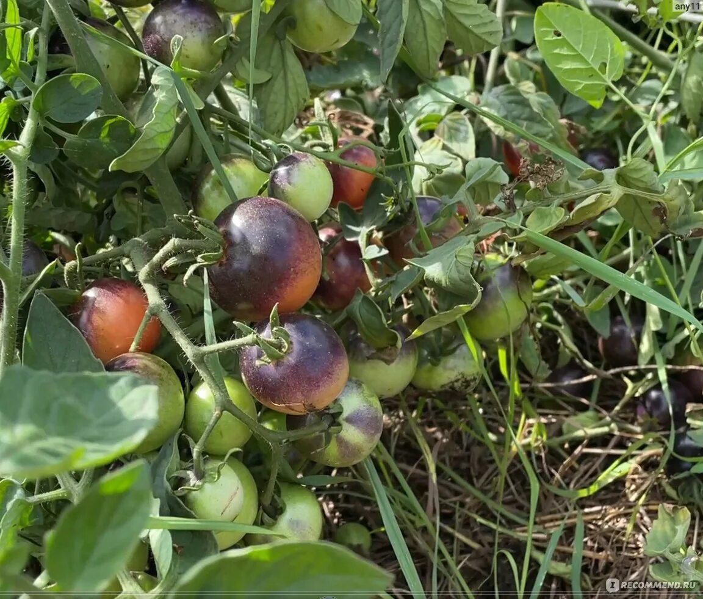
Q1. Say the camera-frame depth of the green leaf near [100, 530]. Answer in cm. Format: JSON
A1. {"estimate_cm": 29.3}

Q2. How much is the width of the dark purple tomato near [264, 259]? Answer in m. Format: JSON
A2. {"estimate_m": 0.053}

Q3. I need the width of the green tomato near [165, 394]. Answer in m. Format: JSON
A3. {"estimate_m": 0.038}

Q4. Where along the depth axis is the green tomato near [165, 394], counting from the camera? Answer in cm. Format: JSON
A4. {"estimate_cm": 42.6}

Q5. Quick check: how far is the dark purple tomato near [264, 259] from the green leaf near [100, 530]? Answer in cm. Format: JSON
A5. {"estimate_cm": 16.2}

